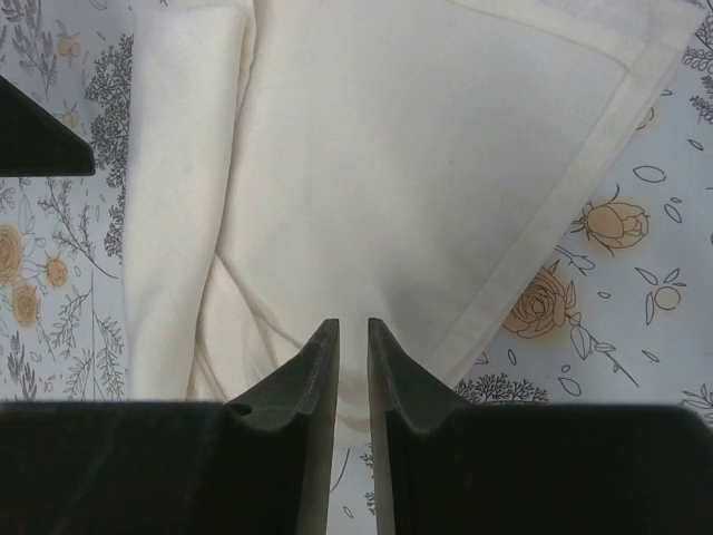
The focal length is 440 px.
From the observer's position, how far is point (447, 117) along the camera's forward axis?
0.568ft

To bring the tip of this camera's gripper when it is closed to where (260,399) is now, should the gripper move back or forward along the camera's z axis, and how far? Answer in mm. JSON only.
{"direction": "back", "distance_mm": 69}

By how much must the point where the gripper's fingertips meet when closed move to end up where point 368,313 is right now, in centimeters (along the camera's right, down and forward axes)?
(0.6, -0.1, 3.9)

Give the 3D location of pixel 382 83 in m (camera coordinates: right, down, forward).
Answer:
(0.011, -0.080, 0.184)

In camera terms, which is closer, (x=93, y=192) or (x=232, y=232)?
(x=232, y=232)

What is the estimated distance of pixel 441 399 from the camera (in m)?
0.080

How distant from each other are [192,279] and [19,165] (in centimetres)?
8.0

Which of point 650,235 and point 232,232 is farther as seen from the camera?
point 232,232

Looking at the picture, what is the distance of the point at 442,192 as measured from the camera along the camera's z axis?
175 mm

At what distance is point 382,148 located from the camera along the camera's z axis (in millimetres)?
184

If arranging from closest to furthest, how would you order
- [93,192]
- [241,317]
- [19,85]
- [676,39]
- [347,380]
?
[676,39]
[347,380]
[241,317]
[93,192]
[19,85]

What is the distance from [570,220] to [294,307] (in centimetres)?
12.1

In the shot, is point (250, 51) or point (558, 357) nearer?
point (558, 357)

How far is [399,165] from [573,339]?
0.095 metres

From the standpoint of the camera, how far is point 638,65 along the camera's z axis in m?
0.147

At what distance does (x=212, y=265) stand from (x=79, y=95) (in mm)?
147

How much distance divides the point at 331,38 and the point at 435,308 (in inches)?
4.98

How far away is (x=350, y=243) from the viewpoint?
191mm

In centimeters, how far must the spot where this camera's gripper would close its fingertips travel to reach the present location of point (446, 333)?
4.5

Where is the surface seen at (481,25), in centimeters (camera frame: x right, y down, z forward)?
(4.8, -9.5, 16.7)

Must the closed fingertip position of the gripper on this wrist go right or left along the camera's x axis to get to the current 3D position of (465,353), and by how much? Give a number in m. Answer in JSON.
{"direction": "right", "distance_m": 0.044}

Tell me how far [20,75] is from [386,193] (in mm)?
272

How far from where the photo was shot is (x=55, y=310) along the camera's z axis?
10.74 inches

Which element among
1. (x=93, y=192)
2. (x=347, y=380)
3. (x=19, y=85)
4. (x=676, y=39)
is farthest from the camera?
(x=19, y=85)

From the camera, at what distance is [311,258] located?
0.653 feet

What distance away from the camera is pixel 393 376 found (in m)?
0.093

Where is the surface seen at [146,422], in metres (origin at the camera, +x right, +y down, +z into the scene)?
(-0.016, 0.011, 0.033)
